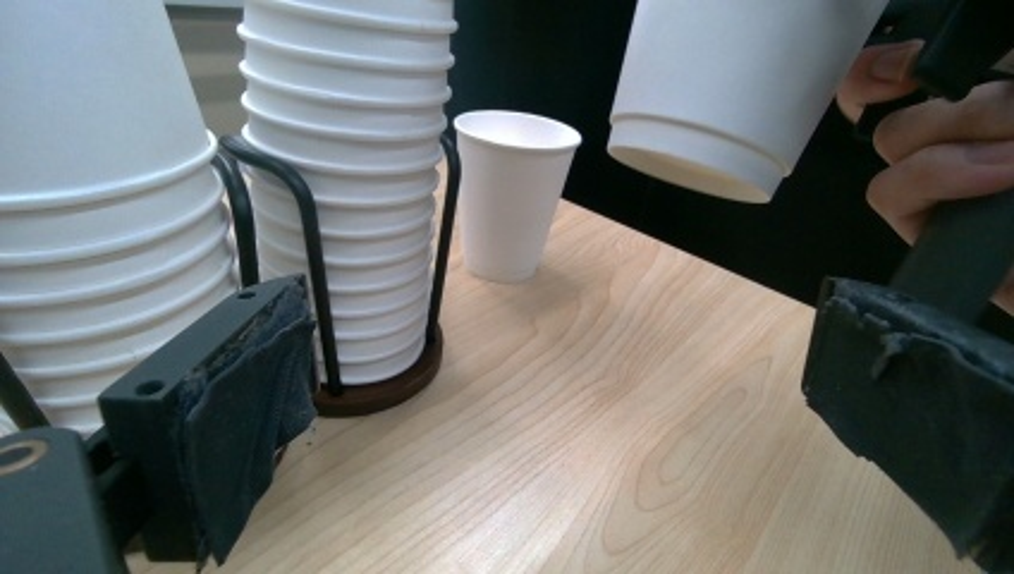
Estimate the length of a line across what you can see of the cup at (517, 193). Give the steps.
True span ~ 12.8 cm
Edges: (517, 113), (517, 281)
Apparent span = 281 - 113 = 168 px
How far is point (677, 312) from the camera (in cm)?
39.1
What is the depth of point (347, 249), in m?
0.23
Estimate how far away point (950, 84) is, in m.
0.13
